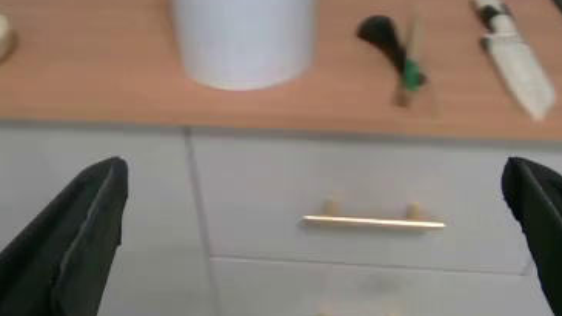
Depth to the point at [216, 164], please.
roughly 52.8 cm
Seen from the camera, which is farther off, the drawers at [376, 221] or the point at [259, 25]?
the drawers at [376, 221]
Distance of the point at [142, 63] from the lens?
roughly 52.5 cm
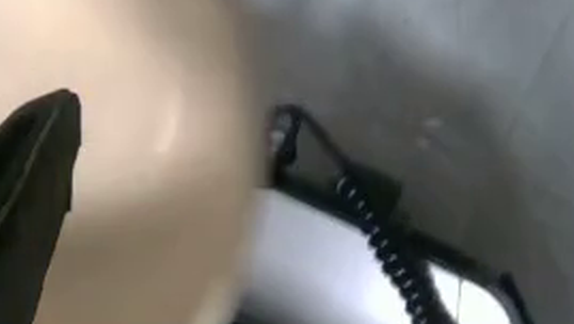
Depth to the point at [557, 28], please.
roughly 63.2 cm
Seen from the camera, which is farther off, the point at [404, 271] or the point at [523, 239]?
the point at [523, 239]
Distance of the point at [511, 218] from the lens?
roughly 67.1 cm
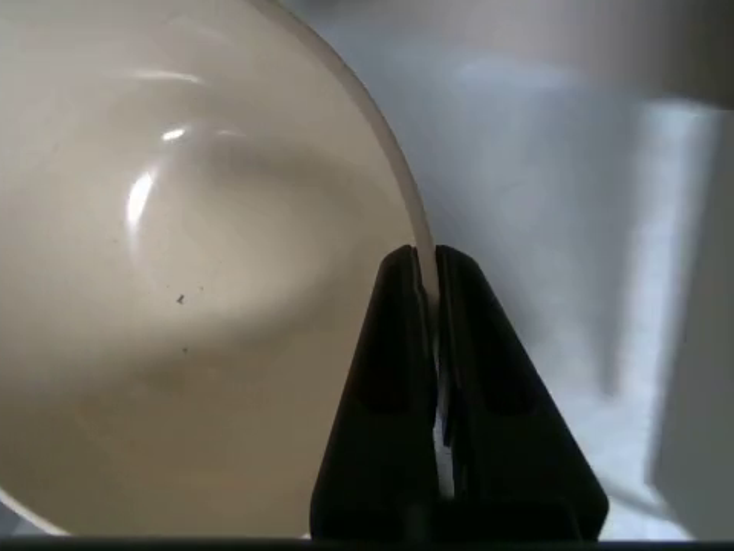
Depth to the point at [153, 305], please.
roughly 19.8 cm
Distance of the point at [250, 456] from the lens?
roughly 18.0 cm
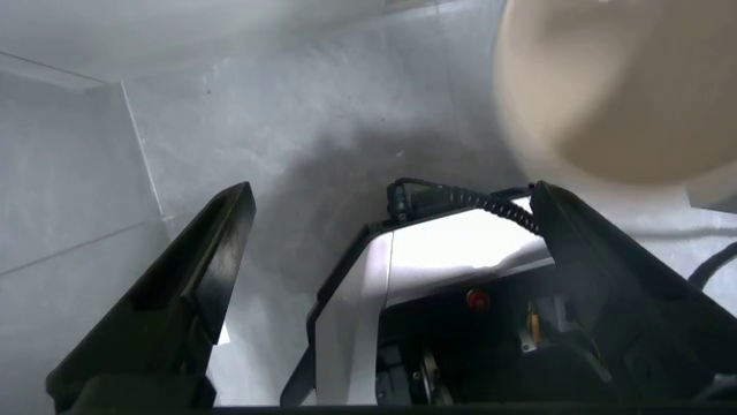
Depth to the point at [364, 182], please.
roughly 69.0 cm
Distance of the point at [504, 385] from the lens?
roughly 51.5 cm
